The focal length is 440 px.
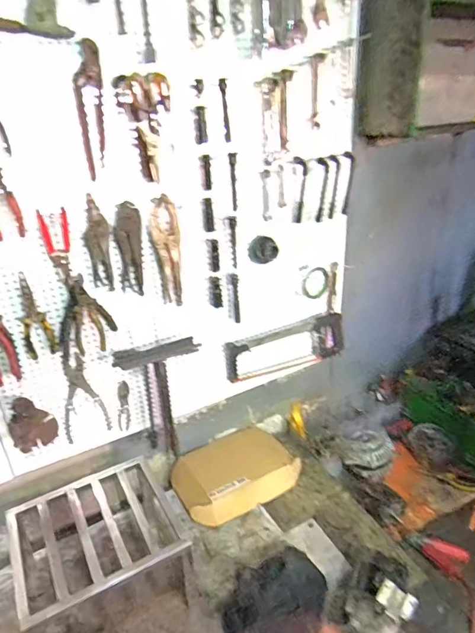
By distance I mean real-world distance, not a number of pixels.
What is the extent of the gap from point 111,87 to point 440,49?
30.10 inches

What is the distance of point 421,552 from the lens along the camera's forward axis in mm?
1219

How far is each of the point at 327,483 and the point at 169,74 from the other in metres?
1.166

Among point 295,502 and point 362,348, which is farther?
point 362,348

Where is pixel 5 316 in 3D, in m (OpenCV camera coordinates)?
(-0.478, -0.001, 0.914)

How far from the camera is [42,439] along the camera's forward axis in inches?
41.03

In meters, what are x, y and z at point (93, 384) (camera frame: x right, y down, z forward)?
(-0.348, 0.165, 1.069)

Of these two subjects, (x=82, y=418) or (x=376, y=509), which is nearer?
(x=82, y=418)

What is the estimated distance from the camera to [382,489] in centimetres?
134.6

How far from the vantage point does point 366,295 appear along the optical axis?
1.666 m

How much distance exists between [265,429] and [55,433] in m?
0.756

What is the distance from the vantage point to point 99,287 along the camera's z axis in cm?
97.6

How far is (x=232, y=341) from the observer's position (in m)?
1.226

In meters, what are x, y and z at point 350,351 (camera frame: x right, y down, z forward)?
(0.466, 0.142, 1.819)

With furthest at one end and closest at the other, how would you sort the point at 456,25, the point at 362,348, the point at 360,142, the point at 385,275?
1. the point at 362,348
2. the point at 385,275
3. the point at 360,142
4. the point at 456,25

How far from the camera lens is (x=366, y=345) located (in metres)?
1.774

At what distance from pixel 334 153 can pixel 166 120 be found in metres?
0.440

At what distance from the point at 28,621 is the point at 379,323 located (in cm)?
141.5

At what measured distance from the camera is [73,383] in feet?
3.428

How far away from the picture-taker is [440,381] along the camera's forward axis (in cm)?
170.7

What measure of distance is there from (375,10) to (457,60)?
0.224 m

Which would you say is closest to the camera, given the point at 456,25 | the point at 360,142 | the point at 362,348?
the point at 456,25

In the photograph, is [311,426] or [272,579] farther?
[311,426]
